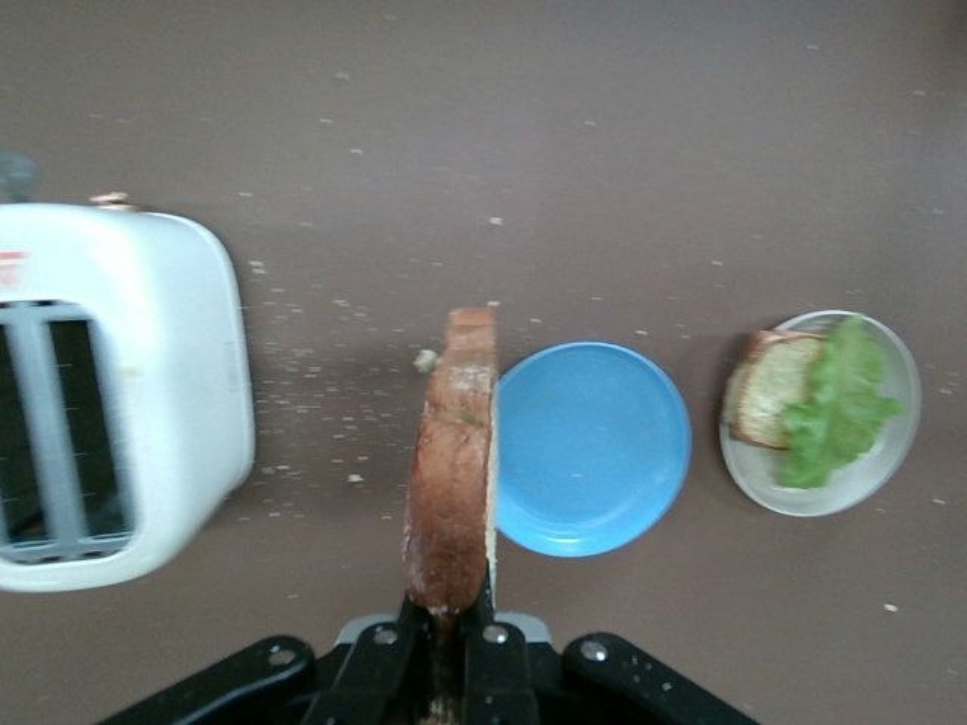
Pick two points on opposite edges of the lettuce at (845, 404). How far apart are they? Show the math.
Physical span ≈ 14.2 cm
Edge pixels: (797, 486), (879, 349)
Span in pixels = √((879 − 797)² + (486 − 349)²) = 160 px
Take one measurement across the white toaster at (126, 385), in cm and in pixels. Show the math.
Physical span ≈ 21.4 cm
Edge pixels: (126, 212), (126, 579)
Span in pixels = 579 − 212 = 367 px
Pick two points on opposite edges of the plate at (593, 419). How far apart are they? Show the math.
Physical span ≈ 19.4 cm
Edge pixels: (593, 342), (593, 553)
Span in pixels = 553 − 342 = 211 px
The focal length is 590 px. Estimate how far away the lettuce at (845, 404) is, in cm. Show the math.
Depth = focal length × physical span / span in pixels = 590 × 14.2 / 160 = 52.4 cm
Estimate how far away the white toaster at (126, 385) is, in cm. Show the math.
Depth = focal length × physical span / span in pixels = 590 × 21.4 / 367 = 34.4 cm
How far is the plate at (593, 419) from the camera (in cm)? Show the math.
Depth = focal length × physical span / span in pixels = 590 × 19.4 / 211 = 54.2 cm
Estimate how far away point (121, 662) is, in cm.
51.7
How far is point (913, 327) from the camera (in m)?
0.561
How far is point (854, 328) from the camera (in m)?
0.517
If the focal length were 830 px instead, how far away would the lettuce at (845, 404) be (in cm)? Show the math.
Depth = focal length × physical span / span in pixels = 830 × 14.2 / 160 = 73.7 cm
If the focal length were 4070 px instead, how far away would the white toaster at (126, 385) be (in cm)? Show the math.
Depth = focal length × physical span / span in pixels = 4070 × 21.4 / 367 = 237.3 cm
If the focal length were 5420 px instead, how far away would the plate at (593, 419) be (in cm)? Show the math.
Depth = focal length × physical span / span in pixels = 5420 × 19.4 / 211 = 498.3 cm
